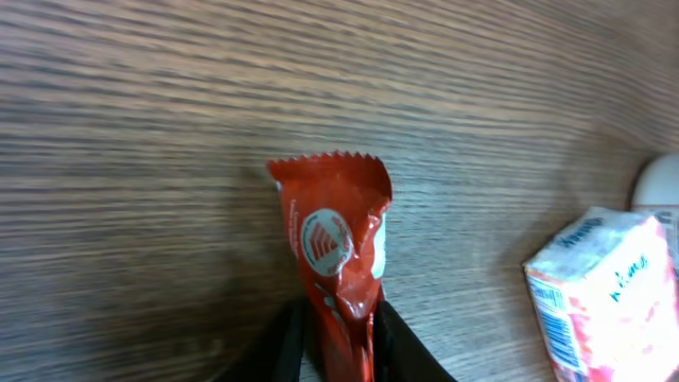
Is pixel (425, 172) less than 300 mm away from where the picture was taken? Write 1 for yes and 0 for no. 1
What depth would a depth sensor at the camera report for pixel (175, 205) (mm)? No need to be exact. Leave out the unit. 83
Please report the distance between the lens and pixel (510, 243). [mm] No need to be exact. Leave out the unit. 138
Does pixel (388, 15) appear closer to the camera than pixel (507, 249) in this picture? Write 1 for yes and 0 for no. 1
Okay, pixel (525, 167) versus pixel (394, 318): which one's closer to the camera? pixel (394, 318)
